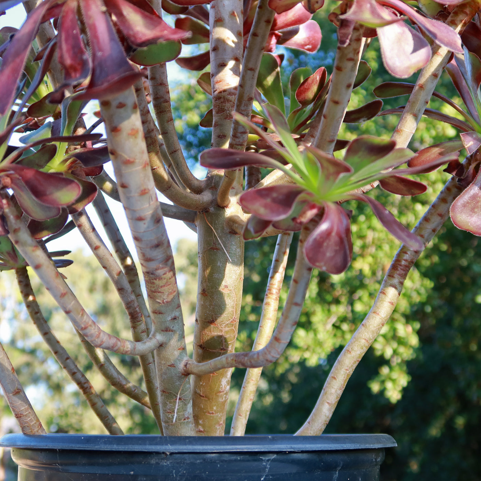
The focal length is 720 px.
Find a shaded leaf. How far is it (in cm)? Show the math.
Position in the image: (390, 222)
Edge pixels: (350, 193), (421, 249)
Apparent span = √((421 − 350)² + (249 − 193)²) = 90 px
Actual span ≈ 6.2 cm
Depth = focal length × actual span / apparent span = 720 × 6.2 / 90 = 49.6 cm
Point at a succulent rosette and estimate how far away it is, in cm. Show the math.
Position in the image: (323, 189)
Edge pixels: (202, 164), (421, 193)
Apparent span = √((421 − 202)² + (193 − 164)²) = 221 px
Actual span ≈ 14.9 cm
Depth = focal length × actual span / apparent span = 720 × 14.9 / 221 = 48.5 cm
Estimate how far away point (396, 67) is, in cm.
48.0
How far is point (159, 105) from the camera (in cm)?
67.9
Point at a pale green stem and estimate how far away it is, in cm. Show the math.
Position in the image: (150, 254)
Edge pixels: (119, 95), (186, 434)
Apparent span = √((186 − 119)² + (434 − 95)²) = 346 px
Actual span ≈ 25.9 cm
Depth = focal length × actual span / apparent span = 720 × 25.9 / 346 = 53.9 cm
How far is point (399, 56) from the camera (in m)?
0.487
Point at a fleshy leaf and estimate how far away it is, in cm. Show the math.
Position in the image: (234, 159)
Edge pixels: (199, 157), (278, 163)
Apparent span = √((278 − 199)² + (163 − 157)²) = 79 px
Actual span ≈ 5.4 cm
Depth = focal length × actual span / apparent span = 720 × 5.4 / 79 = 49.2 cm
